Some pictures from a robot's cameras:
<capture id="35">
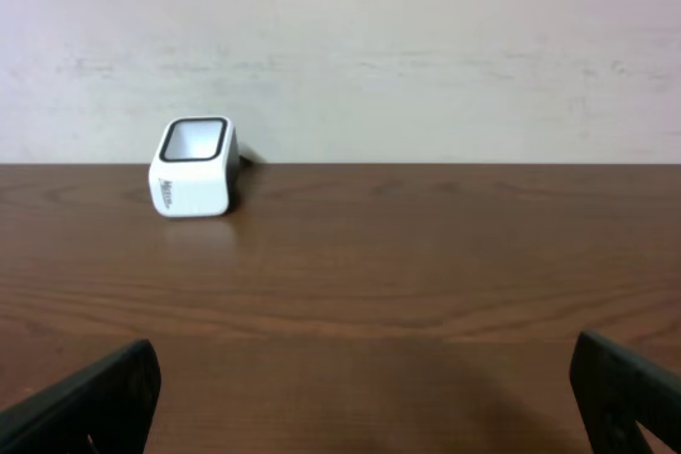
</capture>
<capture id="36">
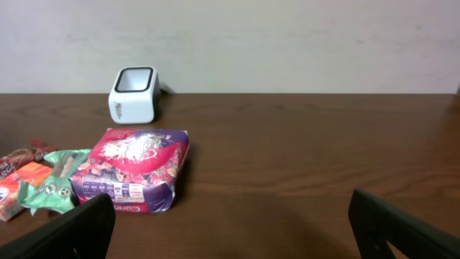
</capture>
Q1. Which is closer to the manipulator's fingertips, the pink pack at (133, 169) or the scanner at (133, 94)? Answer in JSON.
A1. {"value": "pink pack"}

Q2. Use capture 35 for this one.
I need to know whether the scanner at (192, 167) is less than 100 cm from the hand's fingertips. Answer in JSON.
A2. {"value": true}

